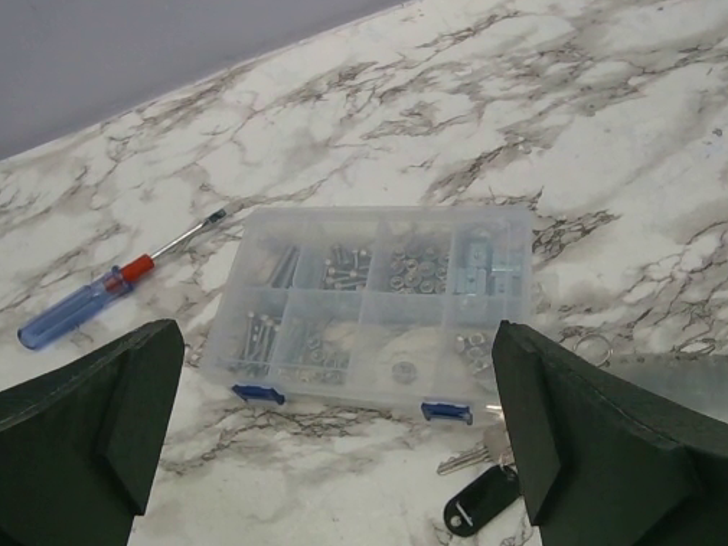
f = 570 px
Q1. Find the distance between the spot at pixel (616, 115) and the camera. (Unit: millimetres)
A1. 438 mm.

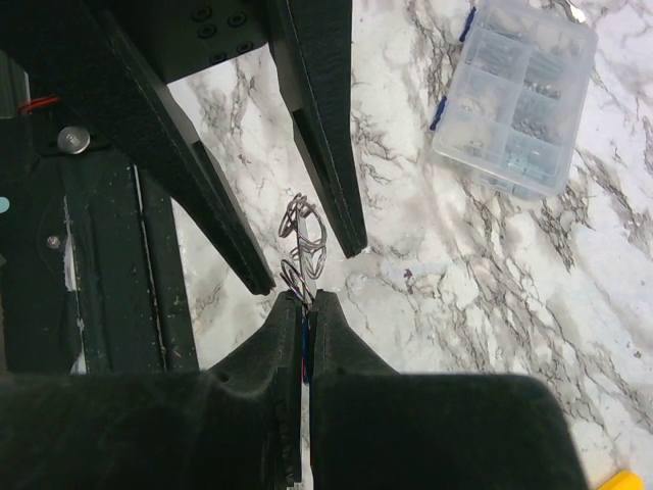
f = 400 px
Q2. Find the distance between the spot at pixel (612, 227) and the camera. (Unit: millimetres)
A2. 424 mm.

